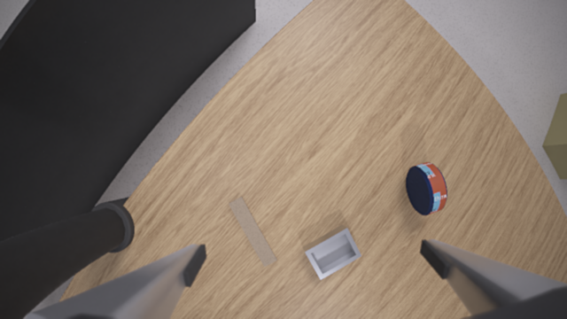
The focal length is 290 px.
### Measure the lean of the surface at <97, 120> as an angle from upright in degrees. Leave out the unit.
0

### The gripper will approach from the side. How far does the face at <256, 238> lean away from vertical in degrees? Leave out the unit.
90

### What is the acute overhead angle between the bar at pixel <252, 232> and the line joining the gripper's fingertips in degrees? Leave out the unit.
62

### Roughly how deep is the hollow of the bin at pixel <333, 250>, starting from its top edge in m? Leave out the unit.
0.022

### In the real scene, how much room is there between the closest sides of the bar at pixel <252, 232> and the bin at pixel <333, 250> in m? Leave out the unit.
0.047

